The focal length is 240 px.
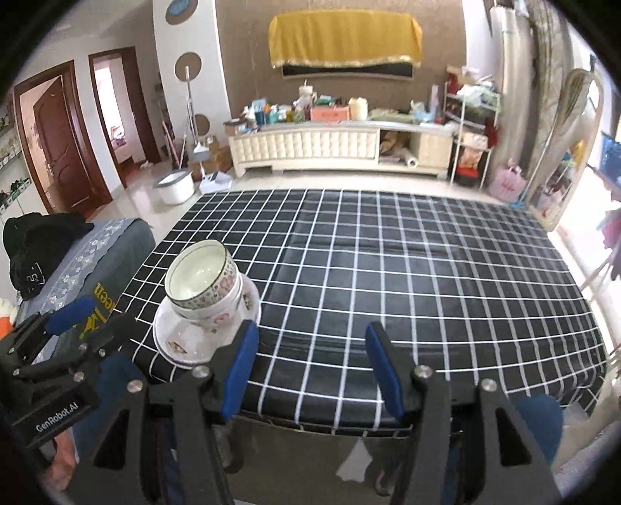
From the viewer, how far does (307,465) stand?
48.0 centimetres

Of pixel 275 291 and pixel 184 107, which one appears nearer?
pixel 275 291

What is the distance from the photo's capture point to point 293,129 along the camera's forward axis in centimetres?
150.1

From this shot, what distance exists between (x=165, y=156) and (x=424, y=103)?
11.129 feet

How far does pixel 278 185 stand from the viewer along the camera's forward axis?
5.420ft

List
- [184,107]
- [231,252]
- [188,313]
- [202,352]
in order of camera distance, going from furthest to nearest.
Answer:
[184,107] > [231,252] > [202,352] > [188,313]

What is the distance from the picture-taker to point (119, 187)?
2.153 meters

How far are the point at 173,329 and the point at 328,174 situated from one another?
164.0 centimetres

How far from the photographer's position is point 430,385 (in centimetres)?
6.6

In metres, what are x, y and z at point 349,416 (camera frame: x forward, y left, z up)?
(0.250, -0.047, -0.191)

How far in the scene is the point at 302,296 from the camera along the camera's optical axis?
397 mm

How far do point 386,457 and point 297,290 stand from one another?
1.837 ft

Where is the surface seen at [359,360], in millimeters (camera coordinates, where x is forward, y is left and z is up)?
(306, -68, -134)

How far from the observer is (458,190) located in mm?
1505

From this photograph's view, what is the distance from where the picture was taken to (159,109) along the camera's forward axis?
7.544 feet

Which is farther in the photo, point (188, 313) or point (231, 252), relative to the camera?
point (231, 252)

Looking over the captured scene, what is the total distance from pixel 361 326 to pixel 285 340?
0.116 meters

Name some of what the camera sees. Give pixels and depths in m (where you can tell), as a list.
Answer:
- black garment (35, 249)
- black checked table (408, 272): 0.416 m
- white decorated plate (182, 341): 0.311 m
